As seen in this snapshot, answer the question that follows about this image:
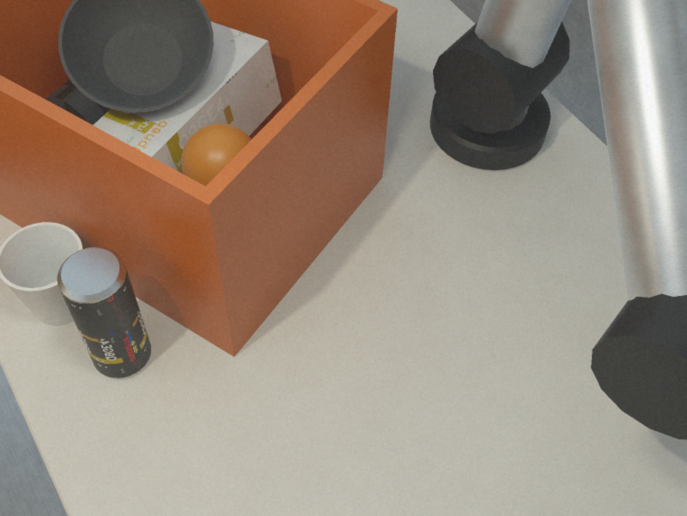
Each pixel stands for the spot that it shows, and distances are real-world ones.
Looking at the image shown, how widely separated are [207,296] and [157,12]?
26.1 cm

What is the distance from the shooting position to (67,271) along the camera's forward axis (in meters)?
0.664

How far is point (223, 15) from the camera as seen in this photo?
0.843m

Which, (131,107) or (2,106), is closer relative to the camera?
(2,106)

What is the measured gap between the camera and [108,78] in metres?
0.749

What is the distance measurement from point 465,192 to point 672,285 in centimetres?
34.6

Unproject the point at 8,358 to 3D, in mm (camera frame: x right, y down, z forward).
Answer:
(-304, 91, 769)

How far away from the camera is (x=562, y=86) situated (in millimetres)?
2051

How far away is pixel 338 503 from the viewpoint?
698 millimetres

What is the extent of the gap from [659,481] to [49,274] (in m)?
0.579

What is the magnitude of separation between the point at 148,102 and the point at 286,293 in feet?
0.717

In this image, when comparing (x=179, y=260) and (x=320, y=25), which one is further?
(x=320, y=25)

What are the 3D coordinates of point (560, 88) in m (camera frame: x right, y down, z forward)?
(0.524, -0.409, 2.047)

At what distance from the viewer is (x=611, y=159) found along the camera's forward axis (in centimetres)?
61.4

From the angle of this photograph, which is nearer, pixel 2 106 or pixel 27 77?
pixel 2 106

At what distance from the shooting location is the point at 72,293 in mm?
653

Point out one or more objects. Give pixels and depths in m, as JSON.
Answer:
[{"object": "can", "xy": [105, 310], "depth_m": 0.667}, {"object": "cup", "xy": [39, 267], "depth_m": 0.793}]

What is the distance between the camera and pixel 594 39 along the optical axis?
621 millimetres
